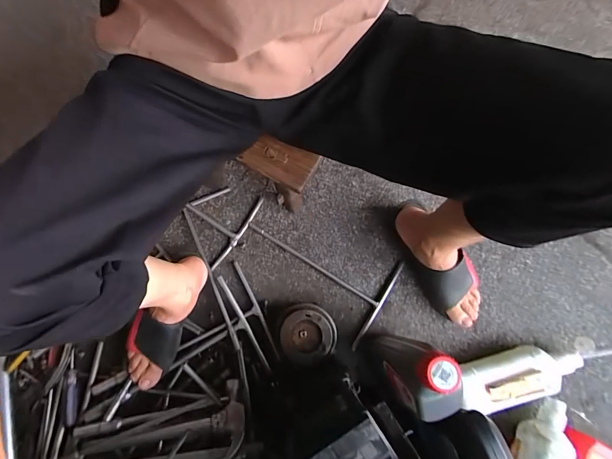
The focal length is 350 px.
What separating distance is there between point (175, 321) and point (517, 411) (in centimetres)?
61.5

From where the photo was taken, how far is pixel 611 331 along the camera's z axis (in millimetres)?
669

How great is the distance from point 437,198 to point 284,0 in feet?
1.791

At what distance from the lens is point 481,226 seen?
0.379 metres

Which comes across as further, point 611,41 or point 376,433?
point 611,41

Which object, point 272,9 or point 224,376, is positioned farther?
point 224,376

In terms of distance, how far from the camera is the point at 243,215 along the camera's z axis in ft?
2.258

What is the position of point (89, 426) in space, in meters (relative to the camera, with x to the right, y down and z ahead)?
(-0.366, 0.333, 0.552)

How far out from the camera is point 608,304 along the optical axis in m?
0.686

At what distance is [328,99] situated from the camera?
408mm

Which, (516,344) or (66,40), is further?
(66,40)

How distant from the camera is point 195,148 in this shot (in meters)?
0.383

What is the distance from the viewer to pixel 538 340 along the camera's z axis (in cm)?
65.8

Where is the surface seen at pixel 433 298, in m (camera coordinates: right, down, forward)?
(0.229, 0.126, 0.659)

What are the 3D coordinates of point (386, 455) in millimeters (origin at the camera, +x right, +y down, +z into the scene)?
(89, 253, 399)

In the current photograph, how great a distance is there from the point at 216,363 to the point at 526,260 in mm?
612

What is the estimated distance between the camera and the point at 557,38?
799mm

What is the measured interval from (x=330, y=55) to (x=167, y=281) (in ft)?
1.221

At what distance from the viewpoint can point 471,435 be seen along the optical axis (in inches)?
18.67

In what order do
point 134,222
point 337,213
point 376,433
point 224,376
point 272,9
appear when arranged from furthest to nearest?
point 337,213 > point 224,376 > point 376,433 > point 134,222 > point 272,9

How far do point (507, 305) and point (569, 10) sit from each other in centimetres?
66.8

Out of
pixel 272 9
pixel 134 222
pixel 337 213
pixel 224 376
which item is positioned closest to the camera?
pixel 272 9

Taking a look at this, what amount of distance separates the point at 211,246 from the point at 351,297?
11.39 inches
